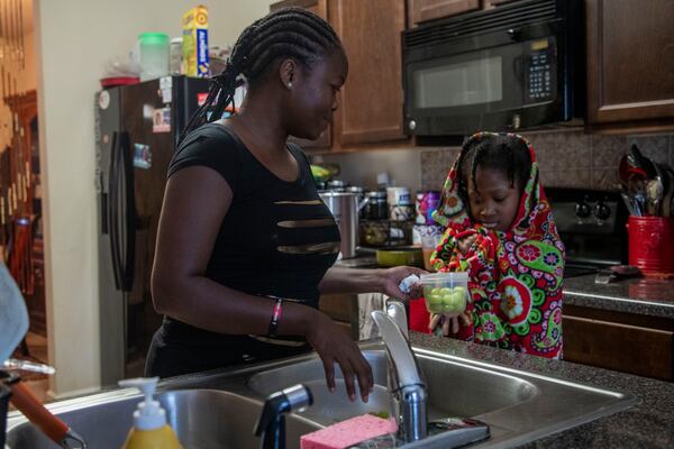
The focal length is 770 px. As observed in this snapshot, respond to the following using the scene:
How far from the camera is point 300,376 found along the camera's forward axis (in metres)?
1.30

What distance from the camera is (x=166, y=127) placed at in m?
3.48

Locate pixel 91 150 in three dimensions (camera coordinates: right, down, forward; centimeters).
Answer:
(-128, -39, 404)

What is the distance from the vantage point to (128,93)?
3699 millimetres

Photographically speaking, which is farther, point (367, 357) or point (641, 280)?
point (641, 280)

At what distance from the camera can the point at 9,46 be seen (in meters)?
4.62

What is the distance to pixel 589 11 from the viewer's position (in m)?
2.46

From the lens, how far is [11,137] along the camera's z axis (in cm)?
507

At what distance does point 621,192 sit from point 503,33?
68 cm

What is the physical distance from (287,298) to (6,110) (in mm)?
4835

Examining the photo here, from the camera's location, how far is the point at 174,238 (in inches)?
44.6

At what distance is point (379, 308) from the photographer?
2.86 m

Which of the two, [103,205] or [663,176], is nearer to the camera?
[663,176]

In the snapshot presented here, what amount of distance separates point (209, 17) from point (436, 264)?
2.90 meters

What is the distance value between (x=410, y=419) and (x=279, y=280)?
0.49 meters

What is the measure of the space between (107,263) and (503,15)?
2329 mm

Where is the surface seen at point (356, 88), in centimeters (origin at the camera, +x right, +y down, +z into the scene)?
(9, -60, 342)

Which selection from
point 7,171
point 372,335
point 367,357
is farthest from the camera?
point 7,171

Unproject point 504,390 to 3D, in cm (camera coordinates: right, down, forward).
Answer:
(26, 26, 120)

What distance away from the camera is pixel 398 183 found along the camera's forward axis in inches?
146

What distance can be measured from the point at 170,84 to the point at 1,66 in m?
1.78

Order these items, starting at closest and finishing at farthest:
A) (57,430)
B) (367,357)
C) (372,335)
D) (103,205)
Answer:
(57,430) → (367,357) → (372,335) → (103,205)

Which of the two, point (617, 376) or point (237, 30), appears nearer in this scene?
point (617, 376)
